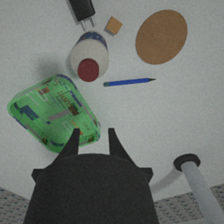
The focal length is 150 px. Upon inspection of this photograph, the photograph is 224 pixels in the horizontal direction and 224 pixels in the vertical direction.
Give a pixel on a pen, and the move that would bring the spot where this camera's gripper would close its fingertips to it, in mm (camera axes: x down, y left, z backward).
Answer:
(128, 81), offset (-89, -55, -210)

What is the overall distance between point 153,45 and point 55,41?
204 millimetres

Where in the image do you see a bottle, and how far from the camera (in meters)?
[89,56], 0.205 meters

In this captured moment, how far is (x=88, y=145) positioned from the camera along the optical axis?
497mm

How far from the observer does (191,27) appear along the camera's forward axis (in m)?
0.304

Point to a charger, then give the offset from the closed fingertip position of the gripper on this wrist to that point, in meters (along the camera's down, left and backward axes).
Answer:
[83,10], offset (-0.191, 0.032, -0.105)

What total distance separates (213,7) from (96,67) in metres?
0.262

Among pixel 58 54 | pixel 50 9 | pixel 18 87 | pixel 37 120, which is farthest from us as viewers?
pixel 37 120

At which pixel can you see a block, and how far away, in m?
[113,25], 0.273 m

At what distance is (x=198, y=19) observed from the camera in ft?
0.972

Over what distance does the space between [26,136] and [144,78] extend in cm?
39.8

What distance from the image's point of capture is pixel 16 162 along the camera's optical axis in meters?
0.533

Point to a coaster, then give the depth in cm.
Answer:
(161,37), 30.5 cm

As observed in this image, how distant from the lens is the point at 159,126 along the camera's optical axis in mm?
464

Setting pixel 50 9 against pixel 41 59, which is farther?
pixel 41 59

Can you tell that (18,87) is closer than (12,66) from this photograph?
No

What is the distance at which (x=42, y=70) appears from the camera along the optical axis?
32.9cm

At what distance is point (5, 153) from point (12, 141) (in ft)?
0.257

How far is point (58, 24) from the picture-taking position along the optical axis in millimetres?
278

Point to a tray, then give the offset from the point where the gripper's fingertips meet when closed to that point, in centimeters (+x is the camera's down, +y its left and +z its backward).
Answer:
[55,113], offset (-1.3, 14.3, -25.9)

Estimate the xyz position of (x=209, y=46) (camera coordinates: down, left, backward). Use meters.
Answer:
(-0.138, -0.205, -0.330)

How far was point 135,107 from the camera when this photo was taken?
412mm

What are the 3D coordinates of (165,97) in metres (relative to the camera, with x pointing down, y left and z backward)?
(-0.039, -0.139, -0.399)
